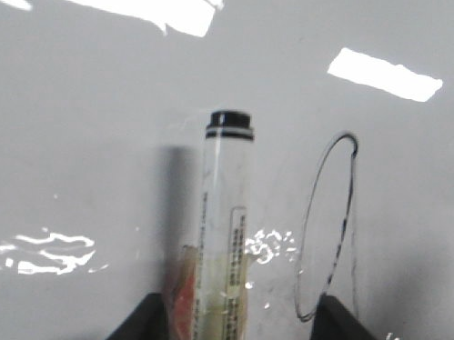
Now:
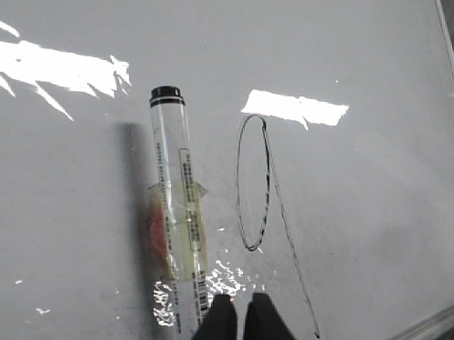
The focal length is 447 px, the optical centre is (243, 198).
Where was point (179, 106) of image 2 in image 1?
[245, 144]
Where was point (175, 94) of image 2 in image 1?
[243, 124]
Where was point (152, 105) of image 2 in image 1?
[209, 135]
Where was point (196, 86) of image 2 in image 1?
[276, 95]
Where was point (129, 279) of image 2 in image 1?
out of view
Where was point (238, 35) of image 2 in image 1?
[347, 25]
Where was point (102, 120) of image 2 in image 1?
[137, 139]
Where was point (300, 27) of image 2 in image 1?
[427, 20]
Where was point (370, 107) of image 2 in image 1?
out of view
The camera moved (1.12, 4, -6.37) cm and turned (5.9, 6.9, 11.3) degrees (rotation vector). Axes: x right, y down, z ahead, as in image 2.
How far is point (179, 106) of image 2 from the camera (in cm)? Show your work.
Same point in image 1: (245, 144)
Lens distortion: small
Without the rotation = (245, 144) rotated by (-5.9, -6.9, -11.3) degrees = (185, 196)
Disparity in y = 196 - 106 = 90 px
Pixels from centre = 196 - 198 = -2 px
Depth = (focal length * move down - pixels from centre * move ahead) / disparity = (447 * 4 - (-2) * (-6.37)) / 90 = (1788 - 12.74) / 90 = 1775.26 / 90 = 19.7 cm
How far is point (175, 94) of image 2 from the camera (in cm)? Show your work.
Same point in image 1: (243, 124)
Lens distortion: small
Without the rotation = (243, 124) rotated by (-5.9, -6.9, -11.3) degrees = (180, 177)
Disparity in y = 177 - 94 = 83 px
Pixels from centre = 177 - 198 = -21 px
Depth = (focal length * move down - pixels from centre * move ahead) / disparity = (447 * 4 - (-21) * (-6.37)) / 83 = (1788 - 133.77) / 83 = 1654.23 / 83 = 19.9 cm
